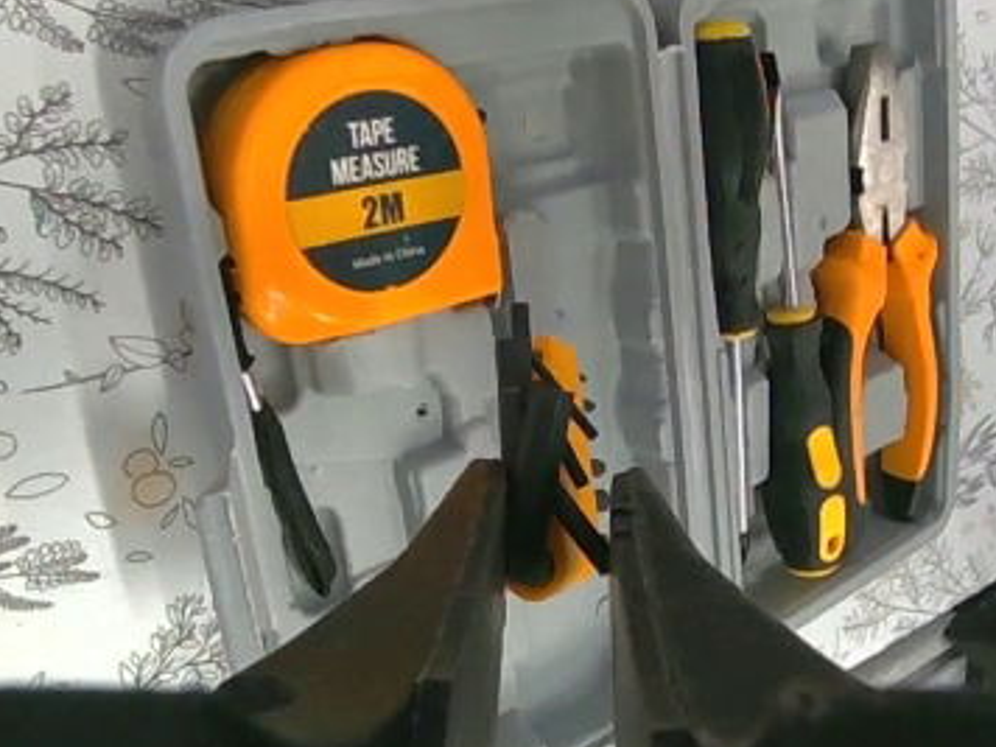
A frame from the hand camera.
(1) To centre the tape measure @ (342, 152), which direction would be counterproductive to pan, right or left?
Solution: right
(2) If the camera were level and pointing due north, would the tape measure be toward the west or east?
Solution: west
